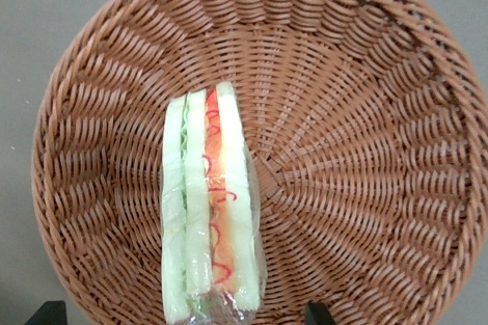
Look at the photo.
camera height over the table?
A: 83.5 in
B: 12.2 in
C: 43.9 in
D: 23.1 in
B
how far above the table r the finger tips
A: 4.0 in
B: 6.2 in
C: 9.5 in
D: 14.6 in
B
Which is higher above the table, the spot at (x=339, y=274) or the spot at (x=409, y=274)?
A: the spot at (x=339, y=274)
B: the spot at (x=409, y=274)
B
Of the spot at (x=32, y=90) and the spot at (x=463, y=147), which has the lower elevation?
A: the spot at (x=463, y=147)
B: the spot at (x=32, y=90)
B
